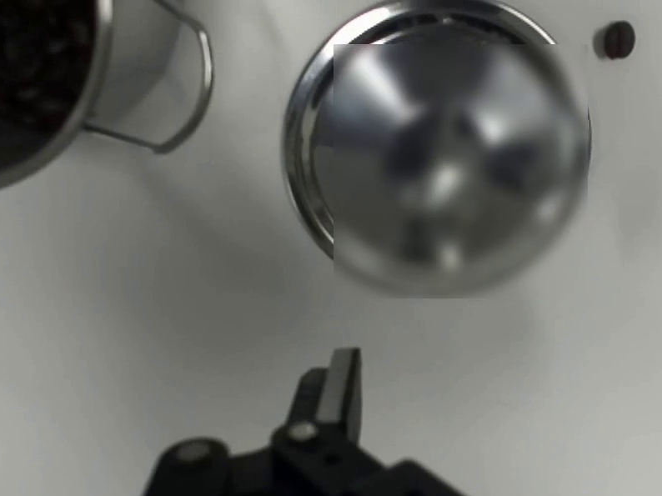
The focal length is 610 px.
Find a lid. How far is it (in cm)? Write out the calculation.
Pixel: (438, 141)
Opposite edges: (283, 148), (590, 148)
Size in the image = 590 − 283 = 307 px
True size ≈ 10.2 cm
Distance from the camera = focal length × true size ÷ size in the image = 610 × 10.2 ÷ 307 = 20.3 cm
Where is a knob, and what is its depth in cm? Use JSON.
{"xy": [443, 180], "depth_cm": 20.3}
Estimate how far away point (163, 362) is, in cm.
24.3
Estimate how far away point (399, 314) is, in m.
0.24
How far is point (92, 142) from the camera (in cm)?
20.3
